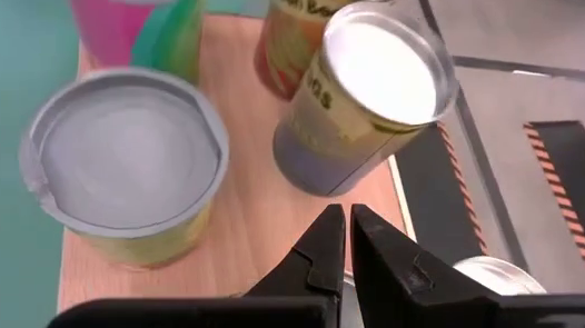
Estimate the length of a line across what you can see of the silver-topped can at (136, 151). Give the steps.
Actual size ≈ 6.4 cm
Edges: (77, 233), (186, 83)
Size in pixels = √((186 − 77)² + (233 − 83)²) = 185 px
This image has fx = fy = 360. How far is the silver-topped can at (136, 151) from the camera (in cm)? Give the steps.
Distance from the camera = focal length × actual size ÷ size in pixels = 360 × 6.4 ÷ 185 = 12.5 cm
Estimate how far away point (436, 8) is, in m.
2.093
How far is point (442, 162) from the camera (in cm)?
155.6
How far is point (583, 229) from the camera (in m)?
1.702
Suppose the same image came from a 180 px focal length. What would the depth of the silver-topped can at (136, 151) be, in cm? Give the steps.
Distance from the camera = focal length × actual size ÷ size in pixels = 180 × 6.4 ÷ 185 = 6.2 cm
